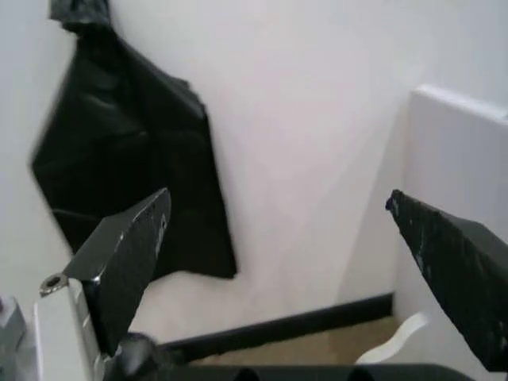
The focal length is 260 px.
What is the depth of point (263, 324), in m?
0.615
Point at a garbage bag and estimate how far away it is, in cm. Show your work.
Location: (125, 136)
Endpoints: (32, 160), (209, 125)
Span in the image = sqrt((209 - 32)^2 + (160 - 125)^2) = 180 px
Real span ≈ 29.2 cm
Depth = focal length * real span / span in the image = 260 * 29.2 / 180 = 42.2 cm
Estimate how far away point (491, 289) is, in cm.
7.2
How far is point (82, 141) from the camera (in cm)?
40.8
